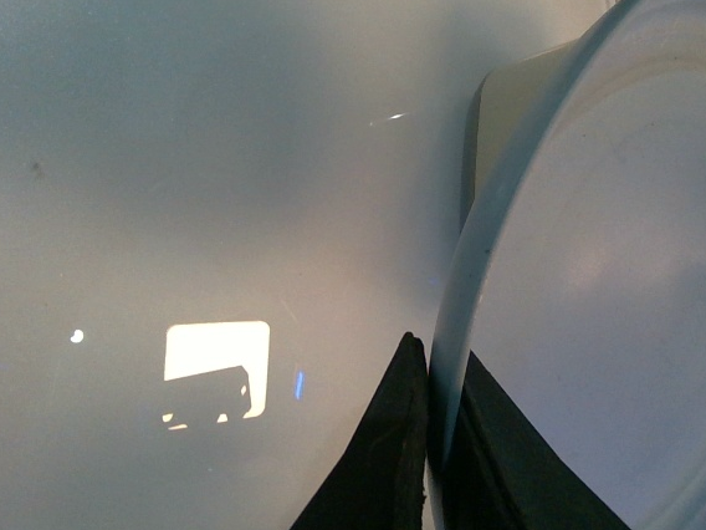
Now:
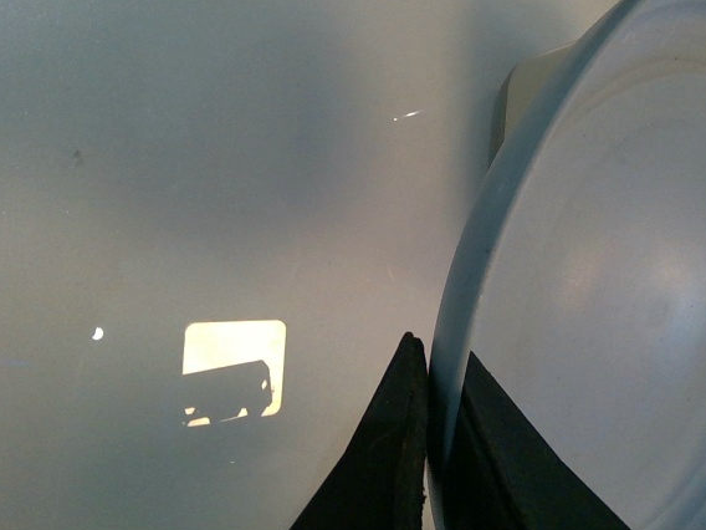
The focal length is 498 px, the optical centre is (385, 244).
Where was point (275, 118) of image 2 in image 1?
[253, 124]
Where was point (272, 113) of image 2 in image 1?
[251, 119]
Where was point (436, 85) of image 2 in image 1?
[414, 91]
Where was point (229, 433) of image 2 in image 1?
[207, 439]
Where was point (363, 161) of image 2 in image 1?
[342, 166]
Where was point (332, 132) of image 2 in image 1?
[311, 138]
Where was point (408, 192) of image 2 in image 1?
[387, 196]
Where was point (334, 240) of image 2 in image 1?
[314, 245]
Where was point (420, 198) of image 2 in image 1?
[400, 202]
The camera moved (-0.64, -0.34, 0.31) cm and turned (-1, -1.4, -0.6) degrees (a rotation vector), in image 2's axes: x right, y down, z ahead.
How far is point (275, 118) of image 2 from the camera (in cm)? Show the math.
Same point in image 1: (253, 124)
Lens distortion: small
Without the rotation = (253, 124) rotated by (1, 1.4, 0.6) degrees = (267, 114)
Parallax in x = 267 - 275 = -8 px, too small to triangulate
Depth: about 36.7 cm
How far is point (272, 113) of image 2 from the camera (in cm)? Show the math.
Same point in image 1: (251, 119)
Lens distortion: small
Without the rotation = (251, 119) rotated by (1, 1.4, 0.6) degrees = (265, 109)
Parallax in x = 265 - 272 = -7 px, too small to triangulate
Depth: about 36.7 cm
